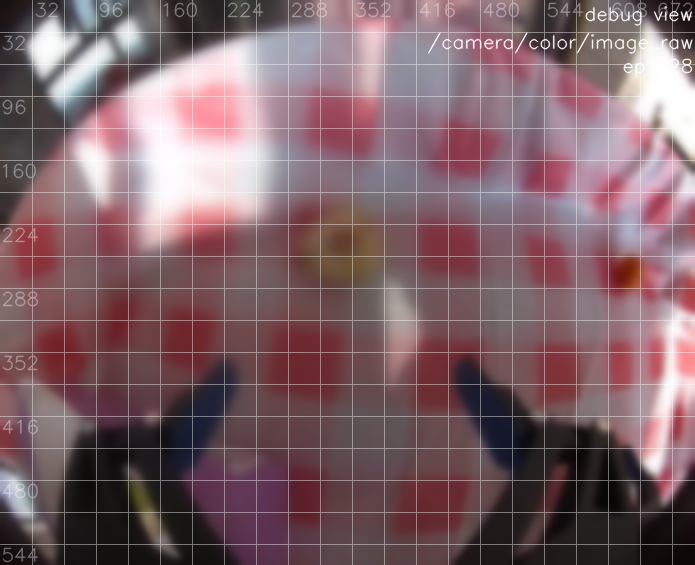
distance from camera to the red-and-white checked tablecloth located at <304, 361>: 7.9 inches.
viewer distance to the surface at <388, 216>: 9.5 inches.
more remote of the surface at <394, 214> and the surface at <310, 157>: The surface at <394, 214>.
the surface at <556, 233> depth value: 8.9 inches.
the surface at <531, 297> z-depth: 8.1 inches.
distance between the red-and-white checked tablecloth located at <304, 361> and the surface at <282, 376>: 0.8 inches.
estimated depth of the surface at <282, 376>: 7.7 inches.
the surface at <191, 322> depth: 8.6 inches.
